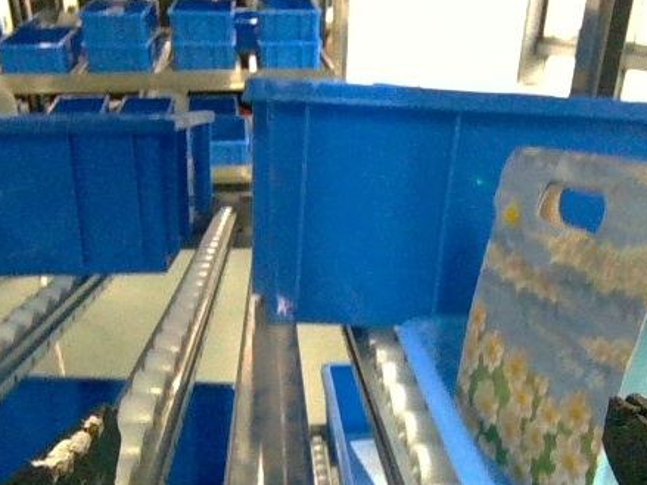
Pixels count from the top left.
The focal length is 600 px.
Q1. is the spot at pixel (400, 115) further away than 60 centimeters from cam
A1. No.

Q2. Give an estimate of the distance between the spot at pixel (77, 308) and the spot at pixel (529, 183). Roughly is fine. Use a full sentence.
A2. A string stretched from the spot at pixel (77, 308) to the spot at pixel (529, 183) would measure 52 centimeters.

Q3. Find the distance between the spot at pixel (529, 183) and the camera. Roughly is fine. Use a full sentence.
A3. The scene depth at the spot at pixel (529, 183) is 29 centimeters.

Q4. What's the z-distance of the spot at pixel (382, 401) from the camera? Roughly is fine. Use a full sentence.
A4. Relative to the camera, the spot at pixel (382, 401) sits at a depth of 38 centimeters.

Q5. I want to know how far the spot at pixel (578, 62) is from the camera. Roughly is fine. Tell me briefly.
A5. The spot at pixel (578, 62) sits 90 centimeters from the camera.

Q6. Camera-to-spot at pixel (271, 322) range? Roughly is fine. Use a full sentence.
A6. Measured from the camera, the spot at pixel (271, 322) is 44 centimeters away.

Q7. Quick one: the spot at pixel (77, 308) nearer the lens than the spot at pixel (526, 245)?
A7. No.

